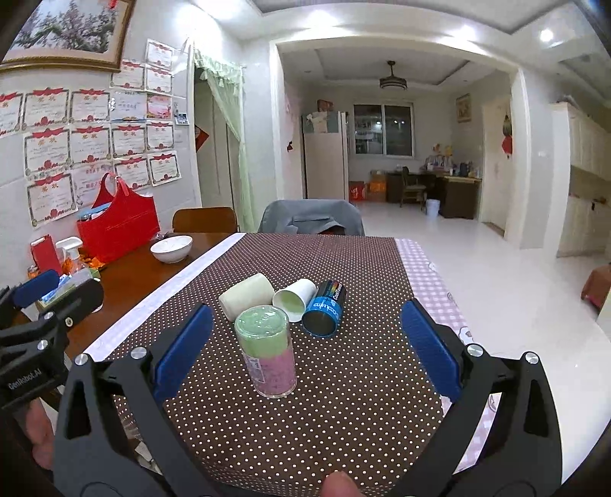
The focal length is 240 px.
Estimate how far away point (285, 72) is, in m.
2.937
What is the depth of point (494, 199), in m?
3.202
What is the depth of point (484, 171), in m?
3.255
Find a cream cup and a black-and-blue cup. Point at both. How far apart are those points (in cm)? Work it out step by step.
Cream cup: pixel (246, 300), depth ≈ 45.2 cm
Black-and-blue cup: pixel (324, 309), depth ≈ 39.9 cm
Gap in the image plane ≈ 15.0 cm
Depth gap = 45.2 - 39.9 = 5.3 cm
Straight-line distance = √(gap in the image plane² + depth gap²) = √(15.0² + 5.3²) = 15.9 cm
